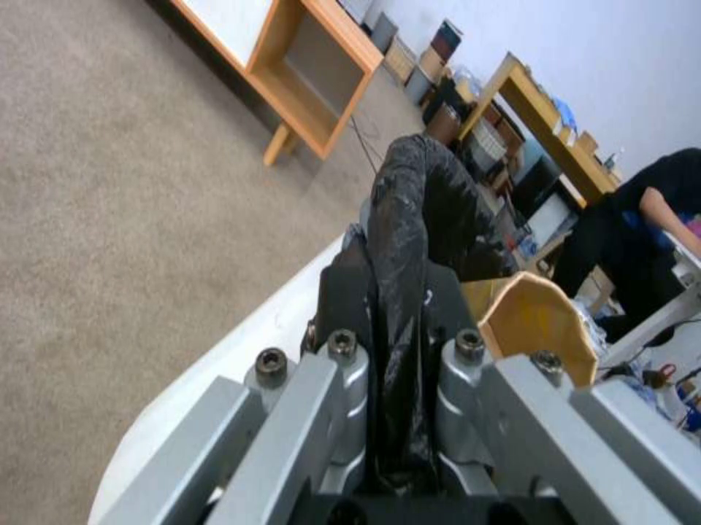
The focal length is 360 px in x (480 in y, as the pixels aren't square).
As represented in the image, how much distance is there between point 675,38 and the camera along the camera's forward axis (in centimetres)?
317.6

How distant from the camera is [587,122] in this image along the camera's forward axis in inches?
141.52

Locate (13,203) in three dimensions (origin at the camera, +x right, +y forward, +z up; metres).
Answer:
(-0.561, 0.586, 0.070)

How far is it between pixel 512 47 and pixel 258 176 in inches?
133.07

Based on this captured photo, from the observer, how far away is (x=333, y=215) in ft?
4.179

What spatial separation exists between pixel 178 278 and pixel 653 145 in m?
4.437

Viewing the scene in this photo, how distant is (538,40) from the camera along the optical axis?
345.4 cm

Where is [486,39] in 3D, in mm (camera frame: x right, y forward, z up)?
(1358, 3579, 1668)

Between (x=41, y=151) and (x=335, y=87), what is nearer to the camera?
(x=41, y=151)

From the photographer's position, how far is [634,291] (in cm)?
204.8

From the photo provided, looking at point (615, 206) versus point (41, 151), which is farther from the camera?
point (615, 206)

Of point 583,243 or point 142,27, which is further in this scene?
point 583,243

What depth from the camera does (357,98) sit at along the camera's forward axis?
100.8 cm

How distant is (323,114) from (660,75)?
3.697 meters

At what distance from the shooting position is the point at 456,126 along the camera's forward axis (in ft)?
9.456

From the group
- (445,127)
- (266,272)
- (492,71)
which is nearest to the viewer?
(266,272)

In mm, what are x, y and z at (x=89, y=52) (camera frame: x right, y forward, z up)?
(-660, 889, 392)

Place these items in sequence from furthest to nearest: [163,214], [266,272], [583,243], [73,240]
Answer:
[583,243] → [266,272] → [163,214] → [73,240]

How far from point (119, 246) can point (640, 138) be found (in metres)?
4.444

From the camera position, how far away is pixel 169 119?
0.954 meters

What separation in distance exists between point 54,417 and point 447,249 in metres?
0.554

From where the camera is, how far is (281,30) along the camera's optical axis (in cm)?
110.2

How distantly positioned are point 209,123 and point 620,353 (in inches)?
85.14
